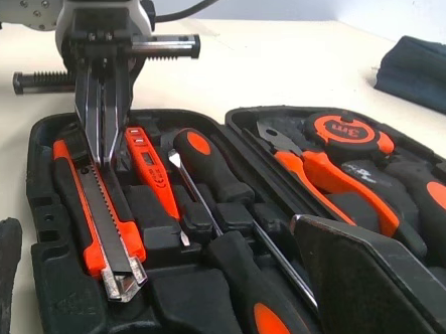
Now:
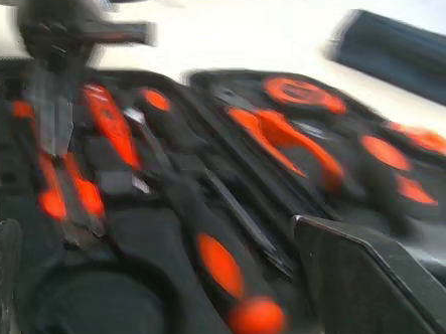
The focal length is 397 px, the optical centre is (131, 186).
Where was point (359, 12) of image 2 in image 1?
[403, 38]
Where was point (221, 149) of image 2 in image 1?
[268, 197]
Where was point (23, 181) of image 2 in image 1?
[64, 237]
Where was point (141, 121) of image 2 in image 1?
[182, 166]
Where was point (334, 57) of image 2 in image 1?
[379, 88]
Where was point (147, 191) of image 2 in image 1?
[191, 246]
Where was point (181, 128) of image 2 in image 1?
[225, 174]
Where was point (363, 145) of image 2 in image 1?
[421, 189]
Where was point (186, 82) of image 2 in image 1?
[226, 122]
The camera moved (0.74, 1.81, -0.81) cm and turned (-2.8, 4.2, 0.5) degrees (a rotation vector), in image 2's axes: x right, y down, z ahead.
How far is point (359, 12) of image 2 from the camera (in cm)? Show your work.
Same point in image 1: (403, 38)
Lens distortion: too large to triangulate
Estimated depth: about 51.4 cm
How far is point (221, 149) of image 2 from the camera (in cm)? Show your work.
Same point in image 1: (268, 197)
Lens distortion: small
With the camera's turn undone = (268, 197) rotated by (2.8, -4.2, -0.5) degrees = (236, 177)
Parallax in y = 177 - 149 = 28 px
Pixels from centre = 177 - 186 = -9 px
Depth = (focal length * move down - pixels from centre * move ahead) / parallax = (397 * 1.81 - (-9) * (-0.81)) / 28 = (718.57 - 7.29) / 28 = 711.28 / 28 = 25.4 cm
